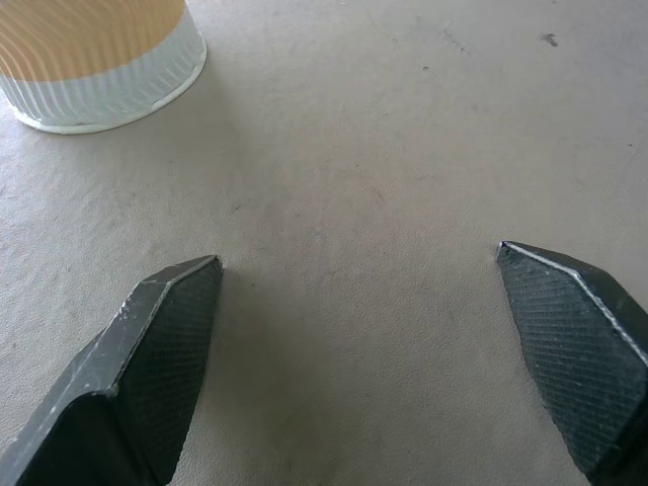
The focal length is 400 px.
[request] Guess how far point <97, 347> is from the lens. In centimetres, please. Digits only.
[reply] 6.1
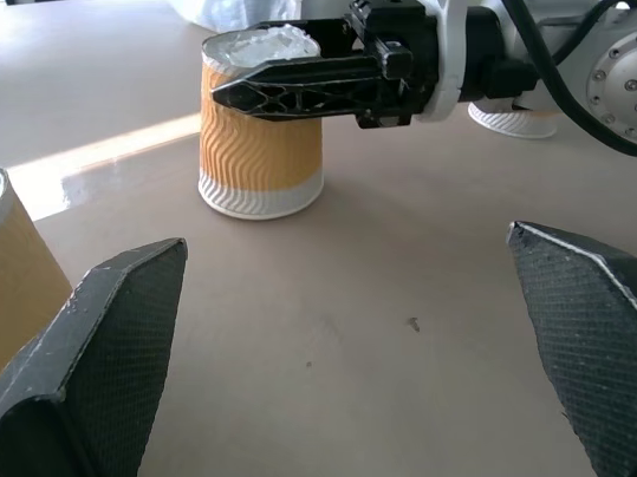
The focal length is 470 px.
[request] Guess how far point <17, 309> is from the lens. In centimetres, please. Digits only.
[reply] 13.6
